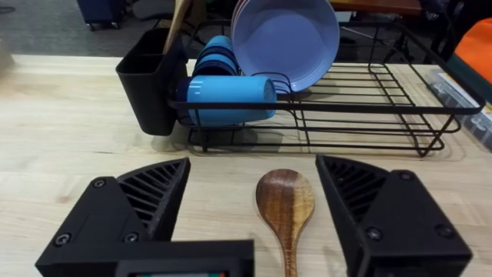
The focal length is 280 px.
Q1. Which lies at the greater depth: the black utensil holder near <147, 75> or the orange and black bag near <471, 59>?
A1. The orange and black bag.

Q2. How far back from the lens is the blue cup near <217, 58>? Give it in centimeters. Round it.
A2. 44 centimetres.

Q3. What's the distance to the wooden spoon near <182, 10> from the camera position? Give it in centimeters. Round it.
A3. 43 centimetres.

